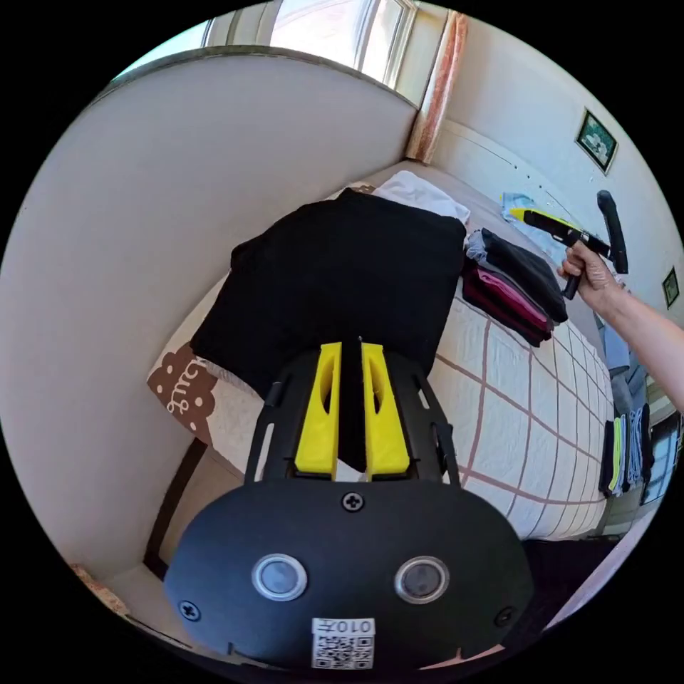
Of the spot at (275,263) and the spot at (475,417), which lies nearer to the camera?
spot at (275,263)
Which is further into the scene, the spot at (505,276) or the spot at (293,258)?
spot at (505,276)
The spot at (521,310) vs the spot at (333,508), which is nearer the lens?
spot at (333,508)
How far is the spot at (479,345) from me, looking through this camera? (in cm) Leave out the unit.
40.0
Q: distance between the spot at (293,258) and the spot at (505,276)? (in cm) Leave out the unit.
45.6
